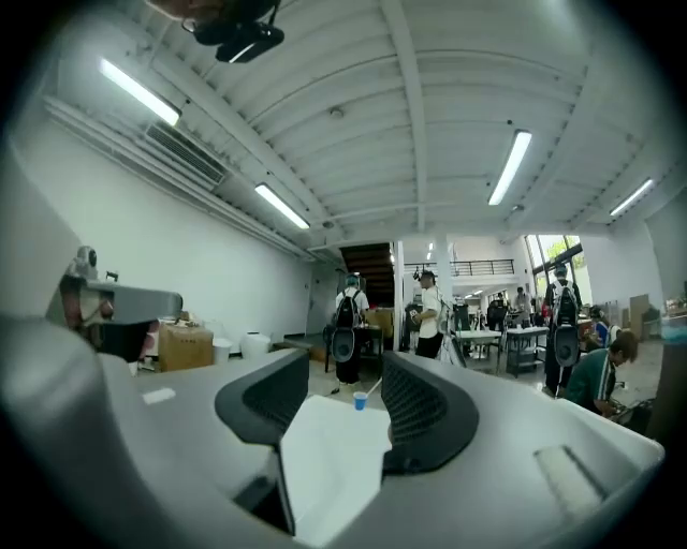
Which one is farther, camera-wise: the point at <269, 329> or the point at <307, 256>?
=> The point at <307, 256>.
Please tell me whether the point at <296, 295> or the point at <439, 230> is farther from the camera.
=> The point at <296, 295>.
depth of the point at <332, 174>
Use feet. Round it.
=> 7 feet.
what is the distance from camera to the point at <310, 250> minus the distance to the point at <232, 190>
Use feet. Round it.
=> 5 feet.
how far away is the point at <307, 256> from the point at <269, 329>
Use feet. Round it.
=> 7 feet.
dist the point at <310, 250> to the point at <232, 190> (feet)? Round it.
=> 7 feet.
